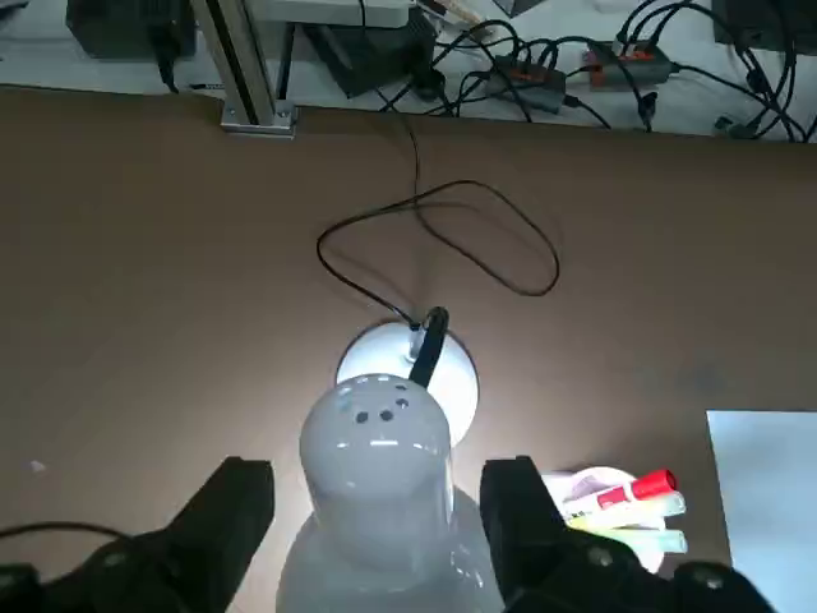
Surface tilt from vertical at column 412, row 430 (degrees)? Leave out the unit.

64

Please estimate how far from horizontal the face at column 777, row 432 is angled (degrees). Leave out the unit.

0

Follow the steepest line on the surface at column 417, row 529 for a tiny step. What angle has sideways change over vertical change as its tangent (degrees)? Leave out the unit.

39

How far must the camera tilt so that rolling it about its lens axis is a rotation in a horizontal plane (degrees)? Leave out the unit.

19

